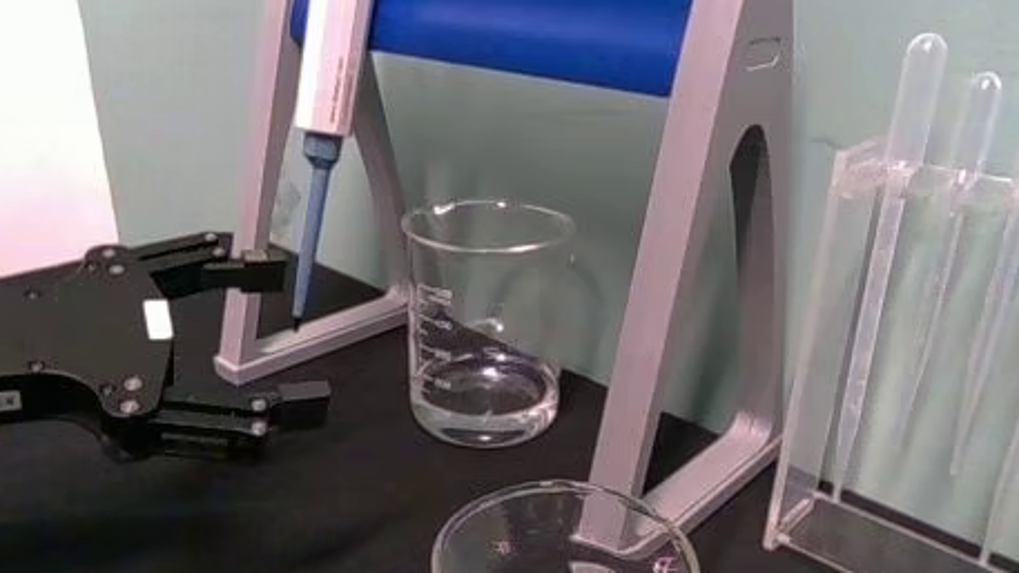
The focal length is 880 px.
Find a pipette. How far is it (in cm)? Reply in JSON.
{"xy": [919, 81], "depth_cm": 32.5}
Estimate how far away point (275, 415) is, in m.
0.31
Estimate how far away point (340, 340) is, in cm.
59.2
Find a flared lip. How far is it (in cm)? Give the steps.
Pixel: (563, 221)
Edges: (402, 226), (574, 226)
Size in the image = 574 - 402 = 172 px
Physical size ≈ 9.3 cm
Depth = focal length × physical size / size in the image = 880 × 9.3 / 172 = 47.6 cm
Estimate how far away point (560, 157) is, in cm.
53.3
